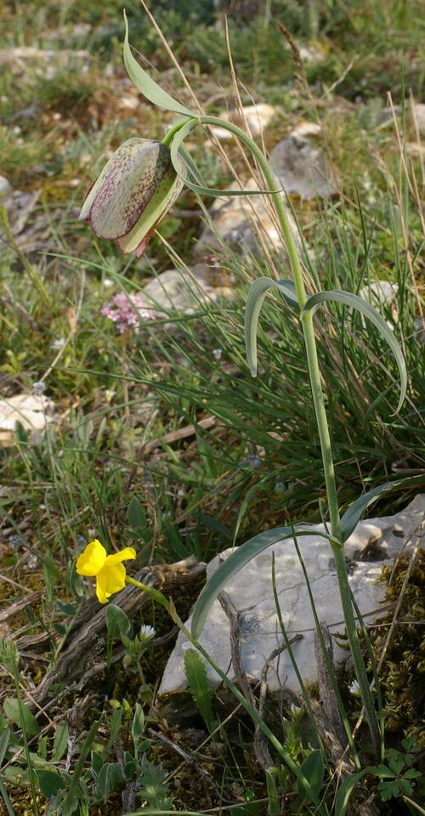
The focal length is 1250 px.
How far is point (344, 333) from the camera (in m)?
0.533
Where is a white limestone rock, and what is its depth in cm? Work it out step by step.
Pixel: (240, 225)
Edges: (200, 236), (291, 214)
Apparent span = √((291 − 200)² + (236 − 214)²) = 94 px
True span ≈ 5.9 cm
Distance = focal length × true span ÷ apparent span = 1250 × 5.9 ÷ 94 = 78.5 cm
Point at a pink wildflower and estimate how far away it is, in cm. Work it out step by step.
Pixel: (127, 311)
Edges: (101, 308), (154, 314)
Apparent span = √((154 − 101)² + (314 − 308)²) = 53 px
True span ≈ 2.9 cm
Distance = focal length × true span ÷ apparent span = 1250 × 2.9 ÷ 53 = 68.4 cm
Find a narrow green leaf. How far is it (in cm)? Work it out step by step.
Pixel: (239, 563)
Edges: (191, 625), (307, 524)
Apparent span = √((307 − 191)² + (625 − 524)²) = 154 px
True span ≈ 4.7 cm
Distance = focal length × true span ÷ apparent span = 1250 × 4.7 ÷ 154 = 38.1 cm
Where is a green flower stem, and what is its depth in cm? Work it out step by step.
Pixel: (320, 418)
Edges: (235, 125), (379, 741)
Apparent span = √((379 − 235)² + (741 − 125)²) = 633 px
True span ≈ 20.2 cm
Distance = focal length × true span ÷ apparent span = 1250 × 20.2 ÷ 633 = 39.9 cm
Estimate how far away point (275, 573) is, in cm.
50.2
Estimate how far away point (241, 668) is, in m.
0.462
